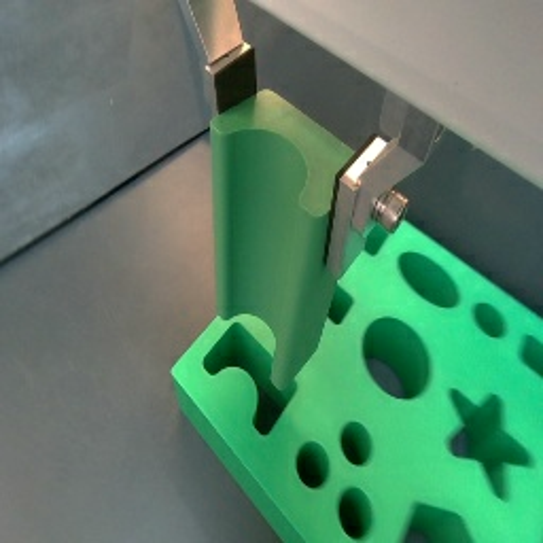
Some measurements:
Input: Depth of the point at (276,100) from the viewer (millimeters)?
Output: 144 mm.
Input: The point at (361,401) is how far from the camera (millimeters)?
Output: 232 mm.
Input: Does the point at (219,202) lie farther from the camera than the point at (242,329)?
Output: Nope.
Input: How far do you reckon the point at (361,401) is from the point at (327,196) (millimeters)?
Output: 152 mm.
